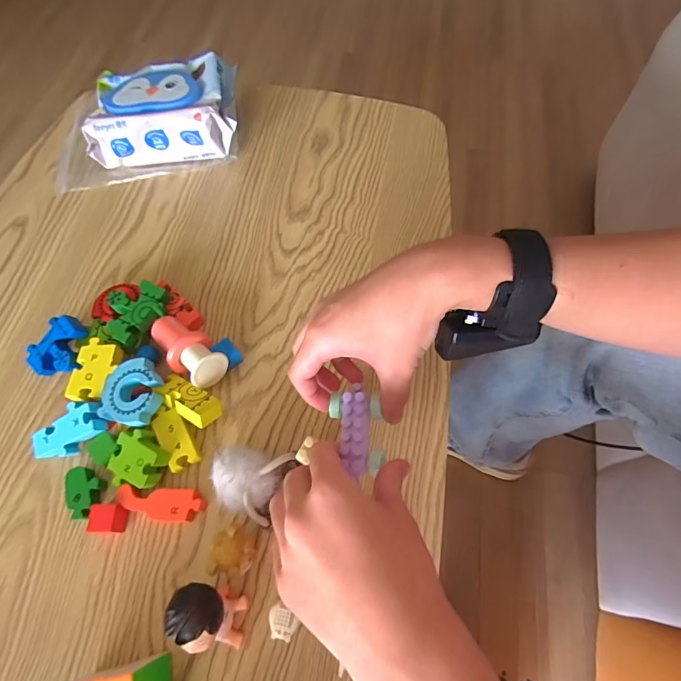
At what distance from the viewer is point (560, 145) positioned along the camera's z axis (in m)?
1.28

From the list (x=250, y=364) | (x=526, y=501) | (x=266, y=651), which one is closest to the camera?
(x=266, y=651)

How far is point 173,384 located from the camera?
1.236 ft

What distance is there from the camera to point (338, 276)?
44.2cm

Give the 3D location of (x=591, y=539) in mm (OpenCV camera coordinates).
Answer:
(422, 334, 712)

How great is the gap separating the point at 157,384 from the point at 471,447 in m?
0.44

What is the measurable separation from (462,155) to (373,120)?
2.696 feet

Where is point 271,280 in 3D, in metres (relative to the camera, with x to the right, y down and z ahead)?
(-0.073, -0.063, 0.446)

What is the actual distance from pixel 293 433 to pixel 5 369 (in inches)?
11.51

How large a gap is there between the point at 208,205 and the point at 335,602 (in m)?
0.43

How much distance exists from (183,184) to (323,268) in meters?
0.21

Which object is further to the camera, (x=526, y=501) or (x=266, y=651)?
(x=526, y=501)

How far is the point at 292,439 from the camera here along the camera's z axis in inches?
14.57

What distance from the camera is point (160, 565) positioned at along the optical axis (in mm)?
333

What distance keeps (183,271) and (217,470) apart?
0.744ft

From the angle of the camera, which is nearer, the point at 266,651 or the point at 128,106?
the point at 266,651

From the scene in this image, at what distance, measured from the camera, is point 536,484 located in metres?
0.75

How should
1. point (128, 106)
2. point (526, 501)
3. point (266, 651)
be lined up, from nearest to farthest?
1. point (266, 651)
2. point (128, 106)
3. point (526, 501)

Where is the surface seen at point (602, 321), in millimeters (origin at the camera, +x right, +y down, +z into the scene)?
(160, -12, 259)

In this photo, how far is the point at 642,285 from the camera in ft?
0.79

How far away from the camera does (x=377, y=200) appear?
1.592 ft

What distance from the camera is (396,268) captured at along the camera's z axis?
0.26 m

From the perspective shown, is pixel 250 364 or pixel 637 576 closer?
pixel 250 364
